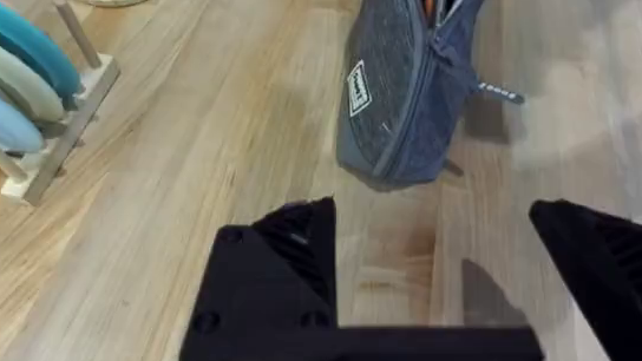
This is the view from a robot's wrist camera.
what is distance between the spot at pixel (309, 87) and the spot at pixel (522, 304)
Options: 22 cm | 12 cm
Answer: 22 cm
The spot at pixel (309, 87) and the spot at pixel (67, 336): which one is nearer to the camera?
Options: the spot at pixel (67, 336) | the spot at pixel (309, 87)
Answer: the spot at pixel (67, 336)
Guess how far the spot at pixel (353, 253) is from the lens.
Options: 28 cm | 13 cm
Answer: 28 cm
dist the spot at pixel (67, 336) to the spot at pixel (353, 253)?
Options: 17 cm | 36 cm
Answer: 17 cm
The spot at pixel (236, 170) — depth?
Options: 31 cm | 64 cm | 133 cm
Answer: 31 cm
What depth does the camera see the spot at pixel (522, 304) at?
Options: 18 cm | 27 cm | 12 cm | 8 cm
Answer: 27 cm
